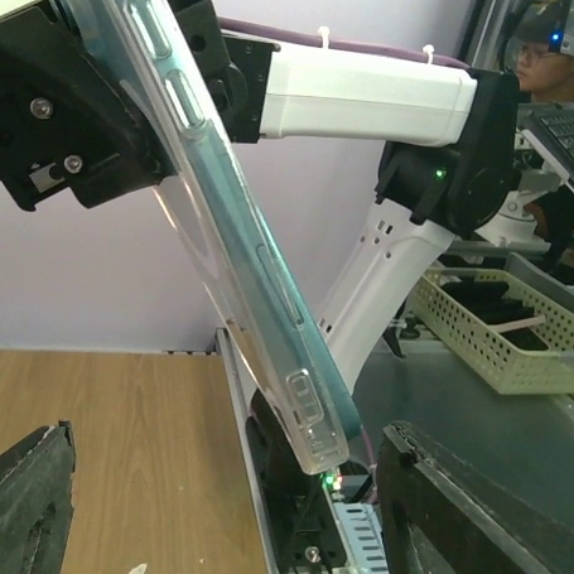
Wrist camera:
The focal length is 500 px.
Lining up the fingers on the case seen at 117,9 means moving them 19 mm to the left and 77 mm up.
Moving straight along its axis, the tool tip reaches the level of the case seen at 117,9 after 32 mm.
